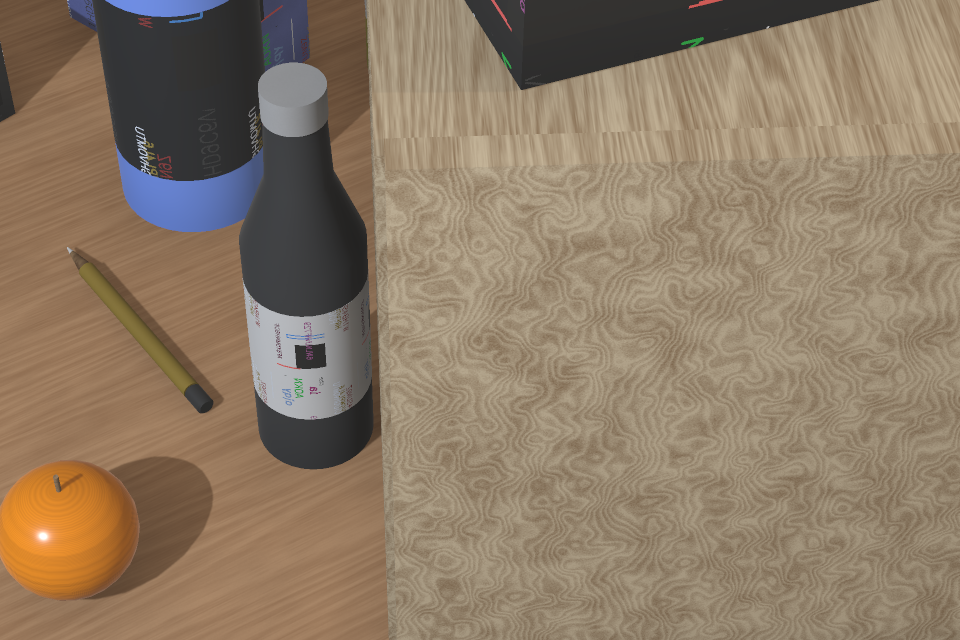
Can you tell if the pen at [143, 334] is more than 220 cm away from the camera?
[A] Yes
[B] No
[B]
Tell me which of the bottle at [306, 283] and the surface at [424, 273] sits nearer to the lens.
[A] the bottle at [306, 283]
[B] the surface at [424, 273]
[B]
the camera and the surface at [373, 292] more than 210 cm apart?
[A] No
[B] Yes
[A]
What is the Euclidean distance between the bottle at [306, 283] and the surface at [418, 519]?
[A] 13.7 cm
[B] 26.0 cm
[A]
